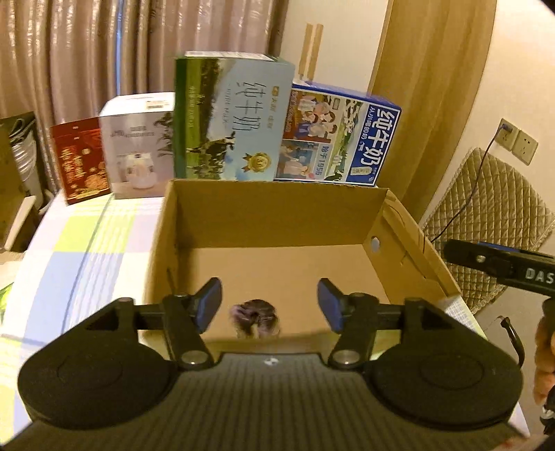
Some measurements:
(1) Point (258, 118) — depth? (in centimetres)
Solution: 43.6
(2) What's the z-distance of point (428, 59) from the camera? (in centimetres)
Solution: 53.0
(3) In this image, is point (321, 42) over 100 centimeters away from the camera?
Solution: No.
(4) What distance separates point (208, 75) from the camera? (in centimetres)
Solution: 35.7
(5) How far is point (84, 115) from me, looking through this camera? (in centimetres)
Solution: 106.0
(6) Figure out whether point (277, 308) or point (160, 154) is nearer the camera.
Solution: point (277, 308)
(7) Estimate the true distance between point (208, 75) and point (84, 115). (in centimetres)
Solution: 121.0
